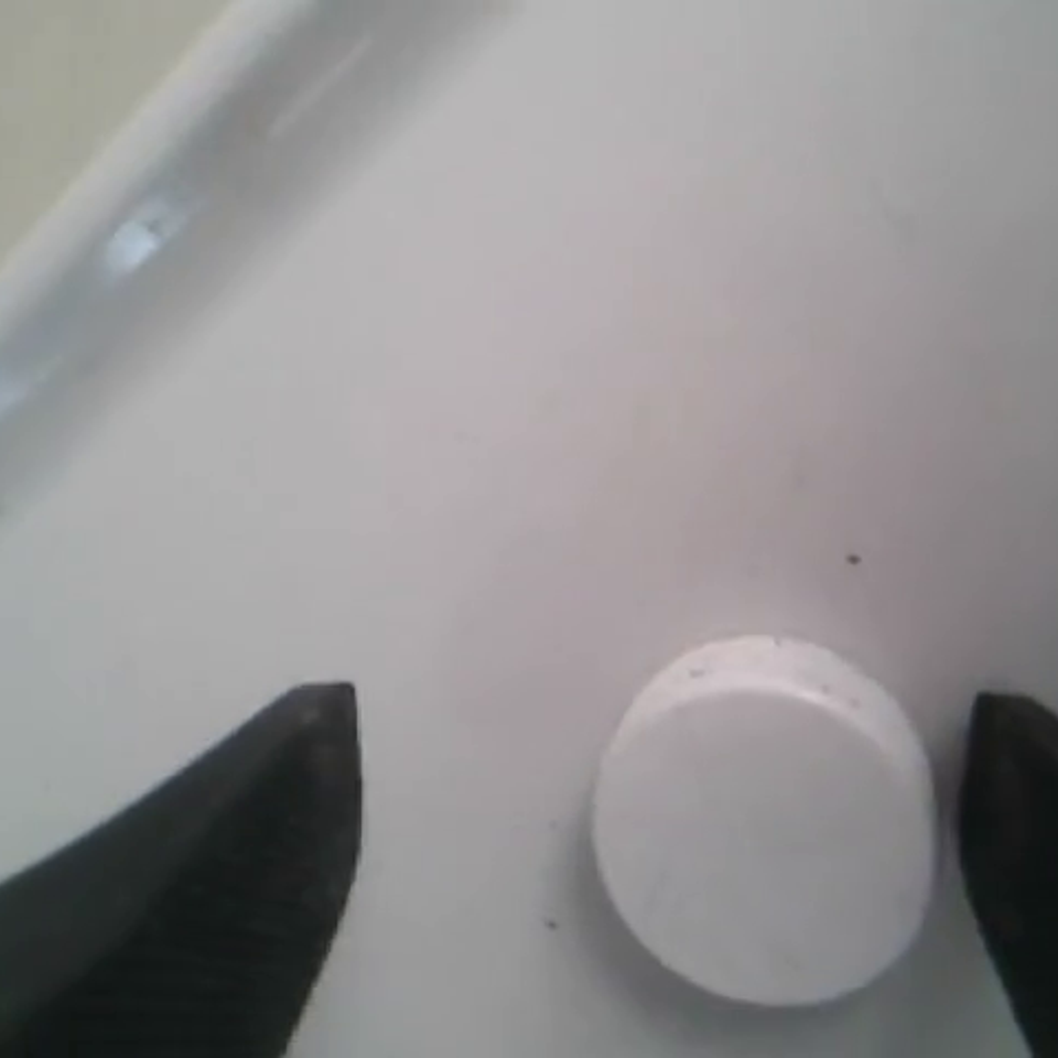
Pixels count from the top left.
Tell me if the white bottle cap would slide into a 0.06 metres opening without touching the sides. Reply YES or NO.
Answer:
YES.
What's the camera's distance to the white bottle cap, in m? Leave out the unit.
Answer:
0.127
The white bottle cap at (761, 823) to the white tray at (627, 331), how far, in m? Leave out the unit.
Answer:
0.061
